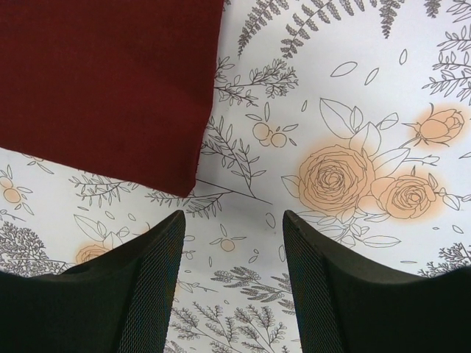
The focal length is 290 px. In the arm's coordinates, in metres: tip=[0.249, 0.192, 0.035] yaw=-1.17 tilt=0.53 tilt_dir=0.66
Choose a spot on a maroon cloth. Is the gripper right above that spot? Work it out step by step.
Maroon cloth: pixel (107, 79)
Going straight down, the gripper lands at: (239, 198)
Gap right in the picture ~ -0.068 m
Gap up in the picture ~ 0.067 m
Picture right, in the arm's axes = (cos(yaw), sin(yaw)) = (cos(-1.17), sin(-1.17)) = (0.390, -0.921)
Picture up, in the arm's axes = (-sin(yaw), cos(yaw)) = (0.921, 0.390)
Move = gap right * picture right + gap up * picture up = -0.068 * (0.390, -0.921) + 0.067 * (0.921, 0.390) = (0.035, 0.089) m
Target = tip + move = (0.249, 0.192) + (0.035, 0.089) = (0.284, 0.281) m
Length of the move = sqrt(0.035**2 + 0.089**2) = 0.096 m
Lined up (within 0.02 m)? 0.096 >= 0.02, so no
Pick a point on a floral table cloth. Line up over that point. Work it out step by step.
Floral table cloth: pixel (339, 124)
Going straight down, the gripper lands at: (239, 198)
Gap right in the picture ~ 0.051 m
Gap up in the picture ~ 0.044 m
Picture right, in the arm's axes = (cos(yaw), sin(yaw)) = (cos(-1.17), sin(-1.17)) = (0.390, -0.921)
Picture up, in the arm's axes = (-sin(yaw), cos(yaw)) = (0.921, 0.390)
Move = gap right * picture right + gap up * picture up = 0.051 * (0.390, -0.921) + 0.044 * (0.921, 0.390) = (0.060, -0.030) m
Target = tip + move = (0.249, 0.192) + (0.060, -0.030) = (0.309, 0.162) m
Length of the move = sqrt(0.060**2 + (-0.030)**2) = 0.067 m
Lined up before moving (within 0.02 m)? 0.067 >= 0.02, so no
